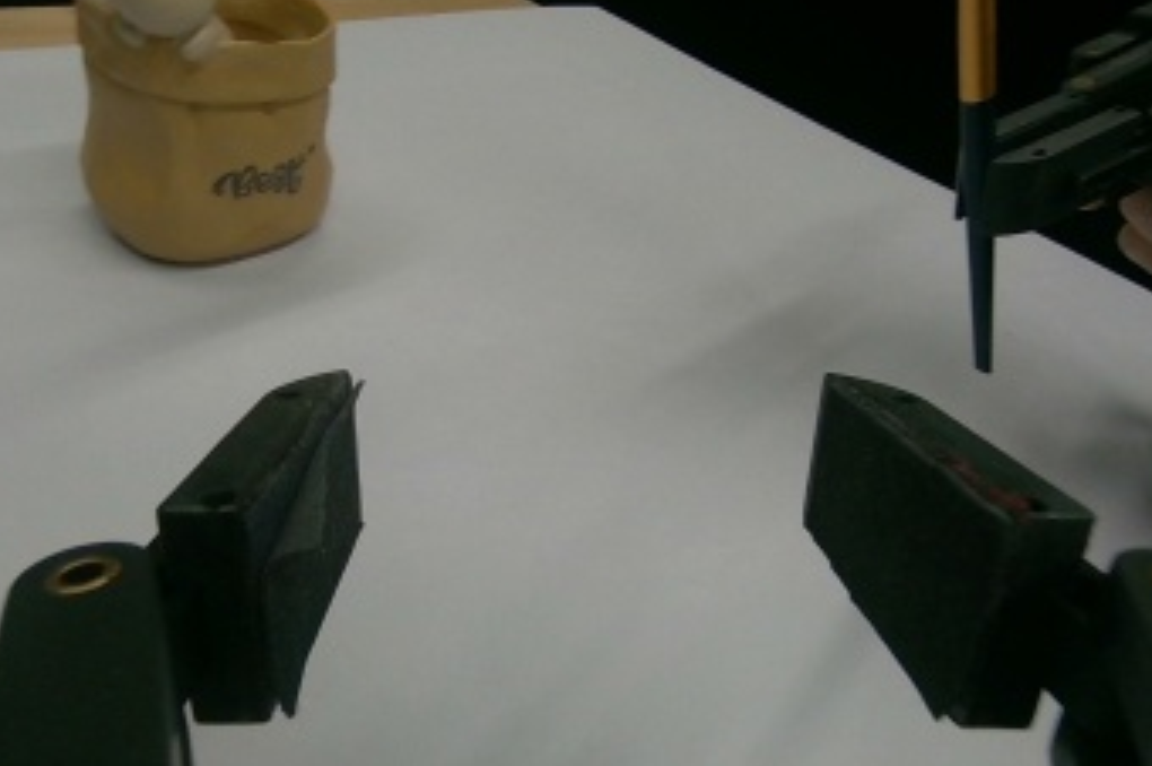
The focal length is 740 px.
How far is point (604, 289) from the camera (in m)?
0.316
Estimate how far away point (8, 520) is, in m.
0.173
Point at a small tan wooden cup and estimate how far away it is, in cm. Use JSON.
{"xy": [201, 150], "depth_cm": 23.0}
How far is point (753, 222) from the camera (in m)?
0.400
